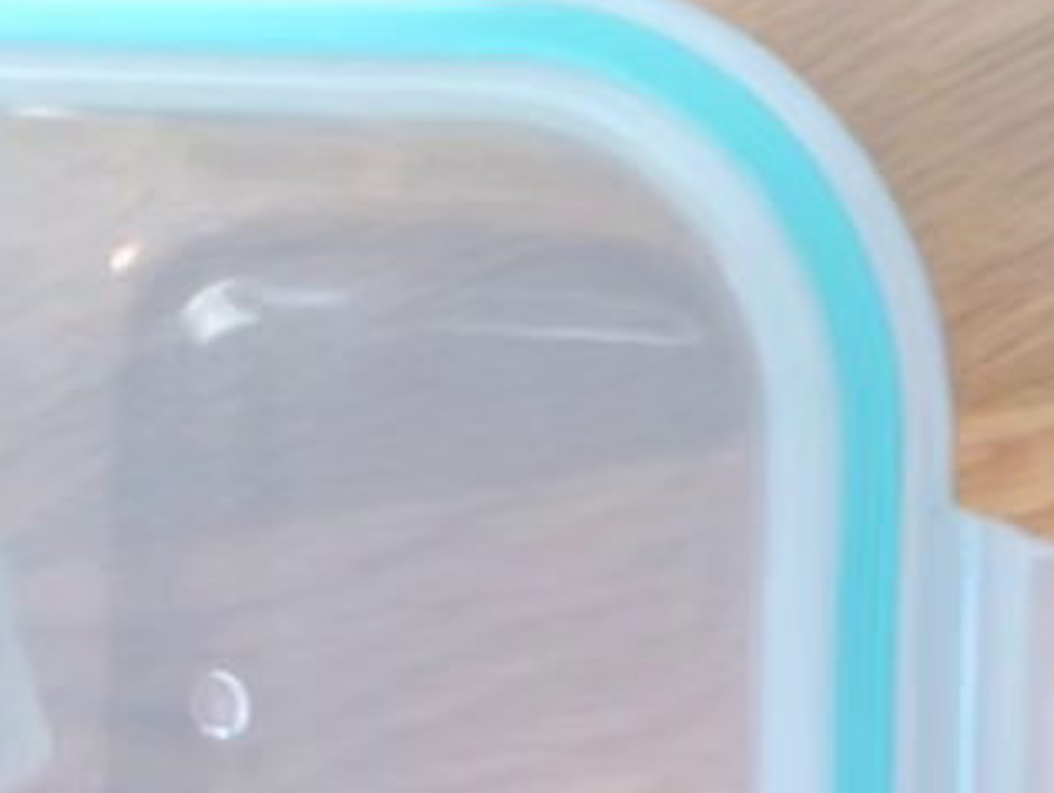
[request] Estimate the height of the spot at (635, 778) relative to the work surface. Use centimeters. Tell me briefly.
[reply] Its height is 0.0 cm.
